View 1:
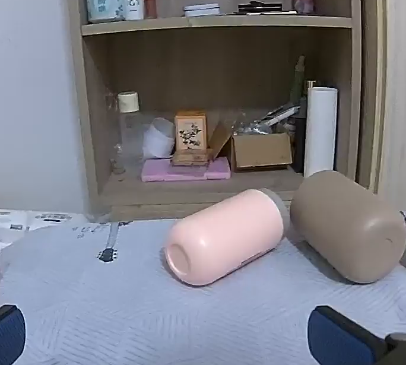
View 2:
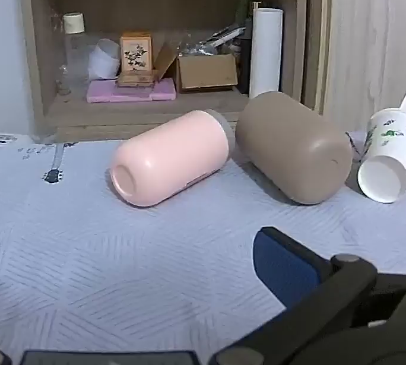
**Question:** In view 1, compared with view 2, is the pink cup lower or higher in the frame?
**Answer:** Lower

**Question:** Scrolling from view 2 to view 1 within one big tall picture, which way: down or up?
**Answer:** Up

